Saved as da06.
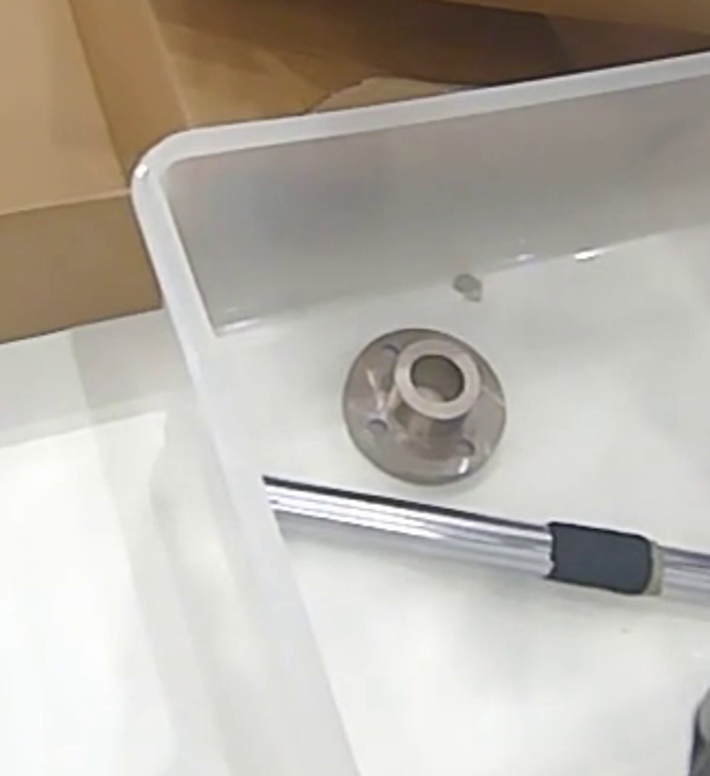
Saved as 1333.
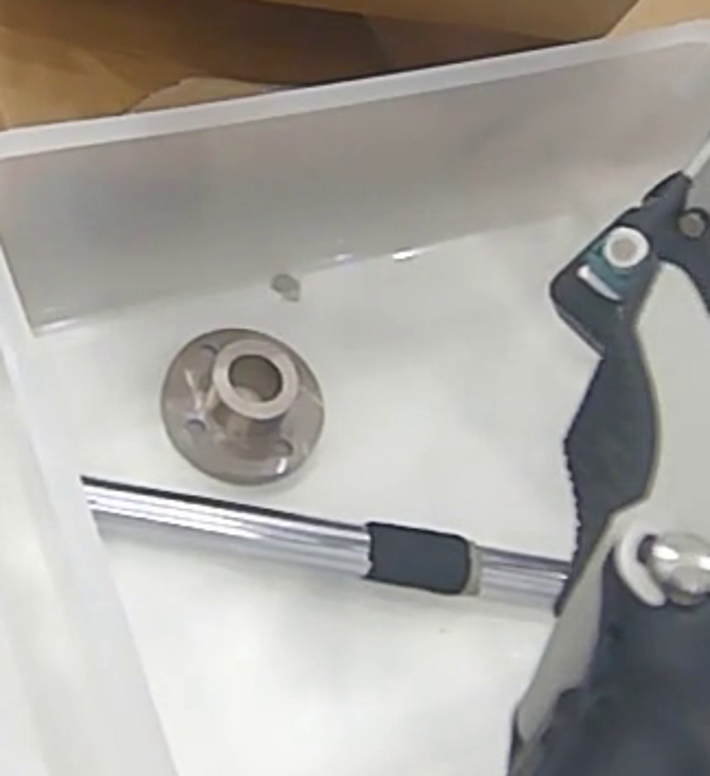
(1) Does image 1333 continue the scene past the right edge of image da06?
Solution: Yes
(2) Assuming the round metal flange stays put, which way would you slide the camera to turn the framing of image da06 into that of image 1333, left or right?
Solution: Right
